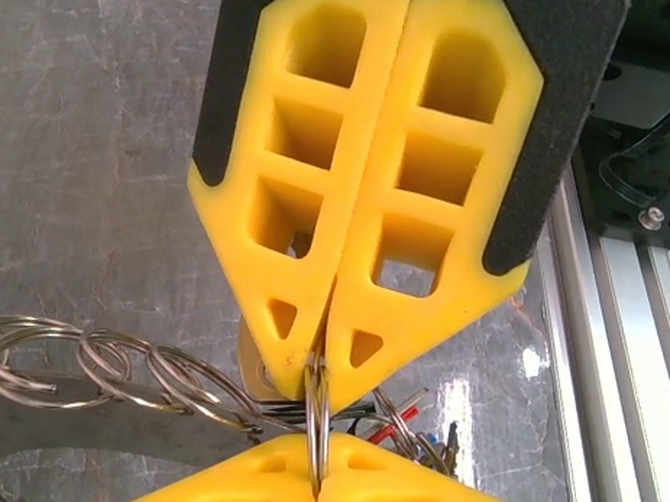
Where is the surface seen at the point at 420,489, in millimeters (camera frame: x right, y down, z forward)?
(11, 30, 73)

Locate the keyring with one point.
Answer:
(316, 413)

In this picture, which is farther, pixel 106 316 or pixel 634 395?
pixel 634 395

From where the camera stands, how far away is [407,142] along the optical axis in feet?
0.257

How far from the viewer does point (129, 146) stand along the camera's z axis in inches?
12.11

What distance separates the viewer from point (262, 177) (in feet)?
0.265

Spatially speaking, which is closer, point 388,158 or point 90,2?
point 388,158

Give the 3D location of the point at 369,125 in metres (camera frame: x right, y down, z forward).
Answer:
(0.005, -0.017, 0.076)

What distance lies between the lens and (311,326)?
8.3 cm

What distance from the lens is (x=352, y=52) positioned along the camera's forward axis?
8.2 centimetres

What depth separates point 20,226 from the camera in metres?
0.268

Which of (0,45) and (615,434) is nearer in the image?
(615,434)

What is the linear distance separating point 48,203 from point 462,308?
0.258m

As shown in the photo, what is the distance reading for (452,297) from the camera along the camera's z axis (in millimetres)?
78

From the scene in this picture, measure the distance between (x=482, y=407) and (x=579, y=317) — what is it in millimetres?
83

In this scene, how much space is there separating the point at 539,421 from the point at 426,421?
5.4cm

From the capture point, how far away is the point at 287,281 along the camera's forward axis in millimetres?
82

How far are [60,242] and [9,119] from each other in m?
0.089
